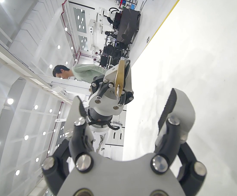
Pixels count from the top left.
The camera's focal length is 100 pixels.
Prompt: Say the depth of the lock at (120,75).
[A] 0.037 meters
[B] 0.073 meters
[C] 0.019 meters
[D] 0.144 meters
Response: D

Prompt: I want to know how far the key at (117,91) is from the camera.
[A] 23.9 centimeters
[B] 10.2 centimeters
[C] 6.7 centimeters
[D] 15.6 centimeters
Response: D

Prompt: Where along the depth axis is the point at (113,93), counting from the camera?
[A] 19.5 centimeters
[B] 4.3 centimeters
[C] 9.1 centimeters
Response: A

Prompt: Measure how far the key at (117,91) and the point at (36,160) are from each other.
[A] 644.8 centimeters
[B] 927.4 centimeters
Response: A

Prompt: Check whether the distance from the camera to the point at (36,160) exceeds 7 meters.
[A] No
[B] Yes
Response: A

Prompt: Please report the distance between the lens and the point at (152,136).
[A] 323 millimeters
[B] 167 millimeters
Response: A

